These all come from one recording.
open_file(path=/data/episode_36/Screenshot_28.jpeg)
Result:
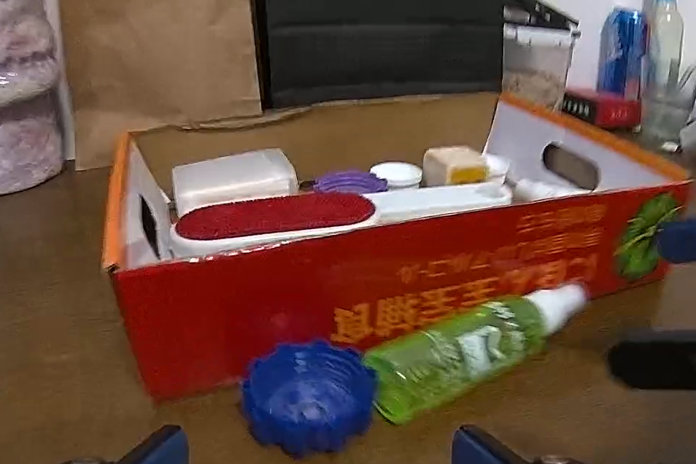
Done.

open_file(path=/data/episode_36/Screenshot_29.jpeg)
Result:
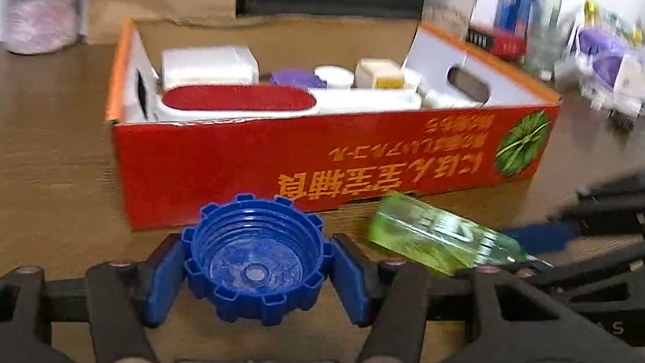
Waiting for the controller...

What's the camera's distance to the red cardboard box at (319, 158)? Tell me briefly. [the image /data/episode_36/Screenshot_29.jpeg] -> About 24.2 cm.
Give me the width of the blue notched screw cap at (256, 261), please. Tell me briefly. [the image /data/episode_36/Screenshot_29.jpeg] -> About 4.7 cm, judging by the image.
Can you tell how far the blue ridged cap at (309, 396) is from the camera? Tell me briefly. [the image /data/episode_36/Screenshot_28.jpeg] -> 20.9 cm or so.
